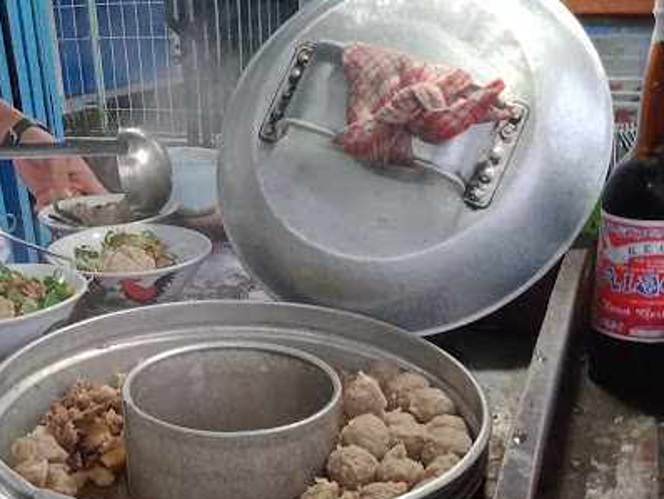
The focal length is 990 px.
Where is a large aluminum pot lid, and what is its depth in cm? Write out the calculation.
Pixel: (419, 209)
Opposite edges: (236, 249), (596, 55)
Size in the image = sqrt((596 - 236)^2 + (249 - 55)^2) = 409 px
True size ≈ 39.1 cm
Distance = focal length * true size / size in the image = 990 * 39.1 / 409 = 94.6 cm
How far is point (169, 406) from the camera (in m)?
0.827
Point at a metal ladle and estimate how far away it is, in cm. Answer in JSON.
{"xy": [124, 146], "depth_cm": 126.0}
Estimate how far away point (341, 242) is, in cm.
94.6
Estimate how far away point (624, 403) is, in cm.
86.9
